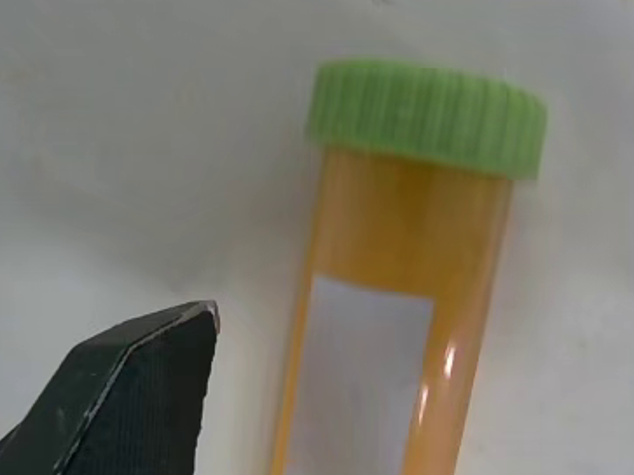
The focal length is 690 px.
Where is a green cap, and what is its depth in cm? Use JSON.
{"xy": [470, 123], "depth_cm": 9.9}
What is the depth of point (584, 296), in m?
0.122
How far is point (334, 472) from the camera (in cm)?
11.0
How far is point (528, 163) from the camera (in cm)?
10.7
